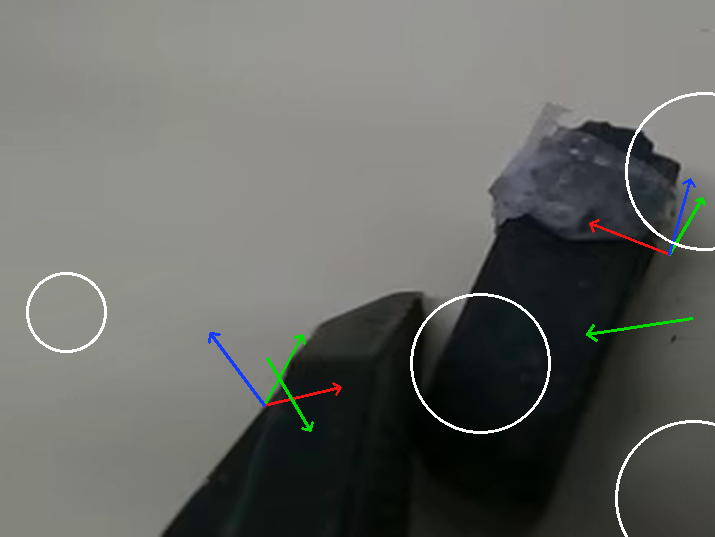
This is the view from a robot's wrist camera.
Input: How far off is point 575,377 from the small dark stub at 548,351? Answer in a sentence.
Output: Measured point to point, the small dark stub at 548,351 and point 575,377 are 0.4 centimetres apart.
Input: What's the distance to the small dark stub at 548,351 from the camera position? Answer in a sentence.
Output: The small dark stub at 548,351 lies at roughly 9.0 centimetres from the camera.
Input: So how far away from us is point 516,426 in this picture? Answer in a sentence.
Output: Point 516,426 has a depth from the camera of 9.0 centimetres.
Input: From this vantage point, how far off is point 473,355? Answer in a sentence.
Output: From the lens, point 473,355 is about 9.1 centimetres away.
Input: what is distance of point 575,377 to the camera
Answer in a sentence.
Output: Looking through the camera, point 575,377 is about 8.9 centimetres away.
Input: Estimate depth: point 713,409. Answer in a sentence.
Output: The estimated depth of point 713,409 from the camera is 9.5 centimetres.
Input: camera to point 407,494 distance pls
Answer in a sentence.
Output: The depth of point 407,494 is 9.1 centimetres.
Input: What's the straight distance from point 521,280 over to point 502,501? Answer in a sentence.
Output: Measured point to point, point 521,280 and point 502,501 are 2.1 centimetres apart.
